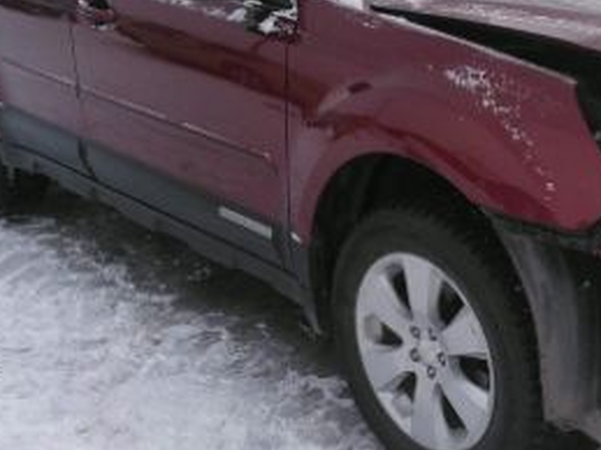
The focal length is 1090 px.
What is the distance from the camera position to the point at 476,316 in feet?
8.79

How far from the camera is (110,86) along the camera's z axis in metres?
3.97

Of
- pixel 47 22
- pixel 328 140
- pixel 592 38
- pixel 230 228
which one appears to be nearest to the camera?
pixel 592 38

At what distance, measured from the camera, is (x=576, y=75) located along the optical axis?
2680 mm

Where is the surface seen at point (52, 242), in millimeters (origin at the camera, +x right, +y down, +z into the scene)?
(-1064, 70, 4987)

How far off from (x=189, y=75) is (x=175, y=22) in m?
0.18

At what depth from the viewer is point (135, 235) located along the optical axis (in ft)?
16.4

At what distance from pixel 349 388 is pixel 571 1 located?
1311mm

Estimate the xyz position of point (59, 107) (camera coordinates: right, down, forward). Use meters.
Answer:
(-0.91, -0.45, 4.36)

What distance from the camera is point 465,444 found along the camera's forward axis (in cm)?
283

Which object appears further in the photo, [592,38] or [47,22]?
[47,22]

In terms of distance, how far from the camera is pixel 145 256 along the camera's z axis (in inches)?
188

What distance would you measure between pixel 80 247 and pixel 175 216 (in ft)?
3.94

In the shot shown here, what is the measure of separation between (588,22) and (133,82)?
5.74ft

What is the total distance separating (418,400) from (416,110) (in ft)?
2.61

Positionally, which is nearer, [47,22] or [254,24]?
[254,24]

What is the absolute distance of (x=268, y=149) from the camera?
10.7 ft

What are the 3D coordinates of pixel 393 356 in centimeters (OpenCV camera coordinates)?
(25, 36, 298)

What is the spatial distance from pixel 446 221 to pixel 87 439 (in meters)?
1.36

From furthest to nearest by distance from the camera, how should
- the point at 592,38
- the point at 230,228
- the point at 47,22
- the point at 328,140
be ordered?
the point at 47,22, the point at 230,228, the point at 328,140, the point at 592,38

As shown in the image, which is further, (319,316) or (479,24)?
(319,316)

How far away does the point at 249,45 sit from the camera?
127 inches

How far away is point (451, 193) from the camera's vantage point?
2801 mm
